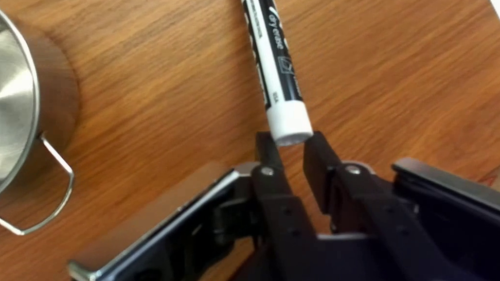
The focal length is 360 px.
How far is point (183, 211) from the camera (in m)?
0.105
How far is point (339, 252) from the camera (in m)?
0.086
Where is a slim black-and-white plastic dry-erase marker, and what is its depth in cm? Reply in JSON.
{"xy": [273, 42], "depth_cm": 17.7}
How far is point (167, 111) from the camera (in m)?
0.210
